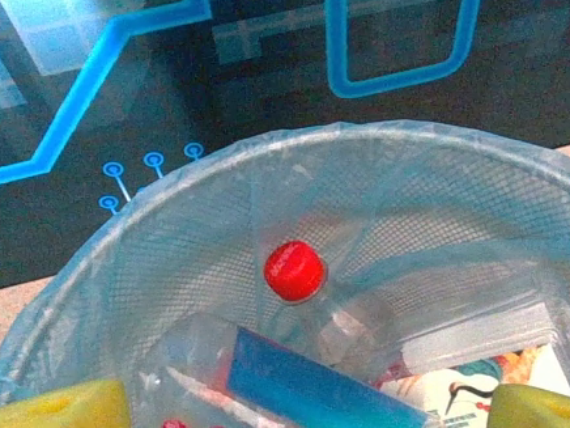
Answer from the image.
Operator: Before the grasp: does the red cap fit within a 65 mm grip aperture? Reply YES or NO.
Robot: YES.
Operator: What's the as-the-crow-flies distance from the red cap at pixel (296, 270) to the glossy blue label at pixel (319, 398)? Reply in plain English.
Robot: Close to 86 mm.
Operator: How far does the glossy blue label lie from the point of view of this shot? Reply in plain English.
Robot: That's 187 mm.
